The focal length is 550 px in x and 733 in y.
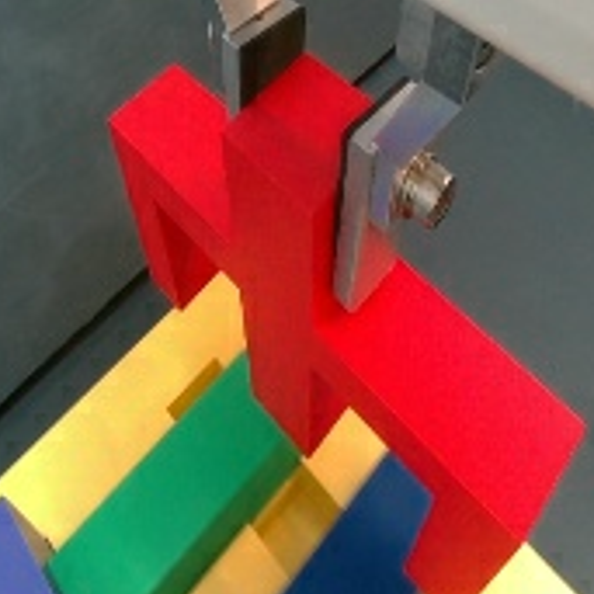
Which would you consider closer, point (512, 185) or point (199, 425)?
point (199, 425)

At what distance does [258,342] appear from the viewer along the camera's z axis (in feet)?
0.57

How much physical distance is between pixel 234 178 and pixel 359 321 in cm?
4.3

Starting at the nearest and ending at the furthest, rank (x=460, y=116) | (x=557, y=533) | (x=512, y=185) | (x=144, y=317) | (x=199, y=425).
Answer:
(x=199, y=425), (x=557, y=533), (x=144, y=317), (x=512, y=185), (x=460, y=116)

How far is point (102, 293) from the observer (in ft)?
1.18

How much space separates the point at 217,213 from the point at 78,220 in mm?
221

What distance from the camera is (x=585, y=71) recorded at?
63 millimetres

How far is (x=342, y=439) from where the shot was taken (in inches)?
10.18

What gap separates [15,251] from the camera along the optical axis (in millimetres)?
333

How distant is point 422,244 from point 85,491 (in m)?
0.25

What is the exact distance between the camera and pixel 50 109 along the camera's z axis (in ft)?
1.12

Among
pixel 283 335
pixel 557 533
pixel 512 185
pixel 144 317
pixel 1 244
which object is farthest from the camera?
pixel 512 185

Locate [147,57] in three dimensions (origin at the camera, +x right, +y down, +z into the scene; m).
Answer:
(-0.102, -0.123, 0.374)

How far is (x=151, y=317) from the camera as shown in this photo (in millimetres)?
365

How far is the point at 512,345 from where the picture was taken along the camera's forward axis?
1.129 feet

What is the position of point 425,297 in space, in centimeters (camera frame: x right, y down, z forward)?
(3.5, 0.0, 15.1)

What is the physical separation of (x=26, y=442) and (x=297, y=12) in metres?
0.28

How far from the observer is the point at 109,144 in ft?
1.18

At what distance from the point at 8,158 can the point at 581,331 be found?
14.42 inches

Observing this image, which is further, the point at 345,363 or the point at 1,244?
the point at 1,244

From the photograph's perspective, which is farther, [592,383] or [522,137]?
[522,137]

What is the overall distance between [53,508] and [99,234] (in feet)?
0.51

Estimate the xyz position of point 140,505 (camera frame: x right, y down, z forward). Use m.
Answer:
(-0.064, 0.064, 0.216)
